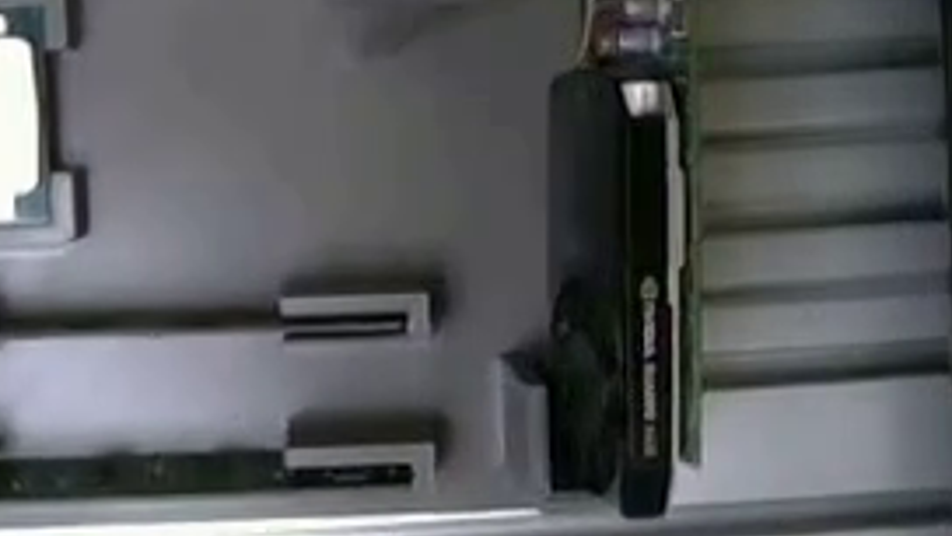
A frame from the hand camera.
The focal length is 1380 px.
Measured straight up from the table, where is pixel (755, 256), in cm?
about 0.0 cm
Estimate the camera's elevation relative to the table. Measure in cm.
about 35.0 cm
